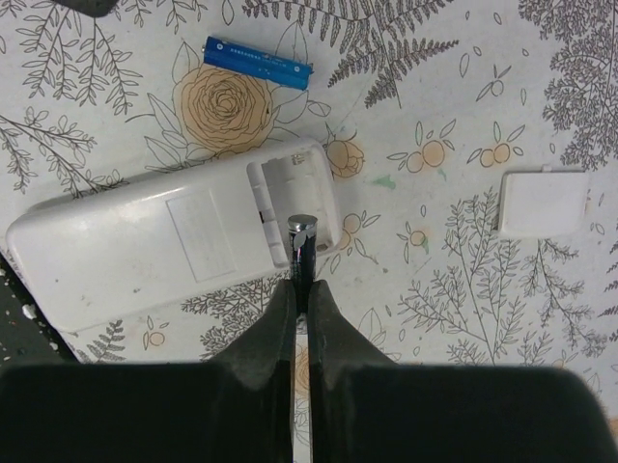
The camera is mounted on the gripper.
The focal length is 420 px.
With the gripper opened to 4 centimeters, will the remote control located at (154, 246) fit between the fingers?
no

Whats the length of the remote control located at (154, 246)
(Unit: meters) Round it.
approximately 0.13 meters

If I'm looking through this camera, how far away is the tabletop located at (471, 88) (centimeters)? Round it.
approximately 19 centimeters

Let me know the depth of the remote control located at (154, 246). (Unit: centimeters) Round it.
approximately 17 centimeters

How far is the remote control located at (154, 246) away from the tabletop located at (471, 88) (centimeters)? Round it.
approximately 16 centimeters

